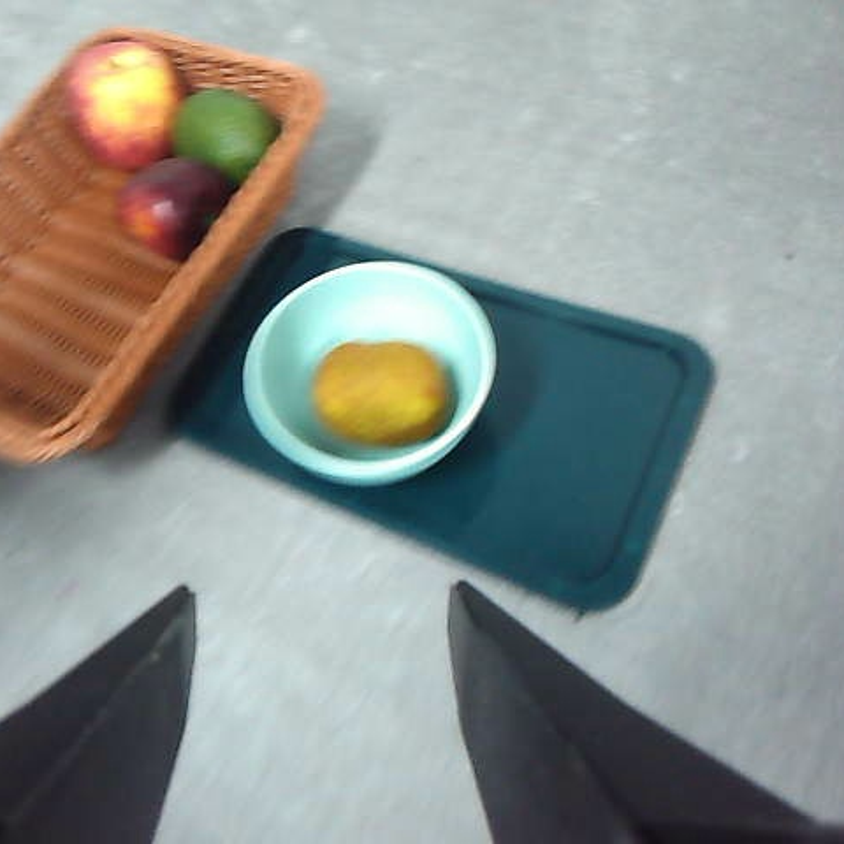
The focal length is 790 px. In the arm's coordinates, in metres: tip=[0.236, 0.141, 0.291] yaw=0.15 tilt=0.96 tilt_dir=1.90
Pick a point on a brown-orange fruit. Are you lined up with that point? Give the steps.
Brown-orange fruit: pixel (380, 389)
Spot straight below the gripper: (465, 811)
Gap right in the image ≈ -0.020 m
Gap up in the image ≈ 0.184 m
Image right, in the arm's axes = (cos(yaw), sin(yaw)) = (cos(0.15), sin(0.15)) = (0.989, 0.149)
Image up, in the arm's axes = (-sin(yaw), cos(yaw)) = (-0.149, 0.989)
Move = gap right · image right + gap up · image up = -0.020 · (0.989, 0.149) + 0.184 · (-0.149, 0.989) = (-0.047, 0.179) m
Goal = tip + move = (0.236, 0.141) + (-0.047, 0.179) = (0.189, 0.320) m
Distance to move = √((-0.047)² + 0.179²) = 0.185 m
Lined up (within 0.02 m)? 0.185 ≥ 0.02, so no
